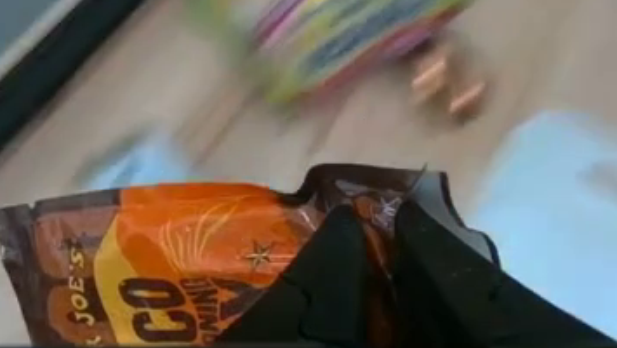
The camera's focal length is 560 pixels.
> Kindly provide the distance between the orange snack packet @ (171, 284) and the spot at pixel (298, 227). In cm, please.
3 centimetres
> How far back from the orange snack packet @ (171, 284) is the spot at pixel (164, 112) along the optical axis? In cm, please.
21 centimetres
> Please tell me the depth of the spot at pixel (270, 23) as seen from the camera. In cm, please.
32 centimetres
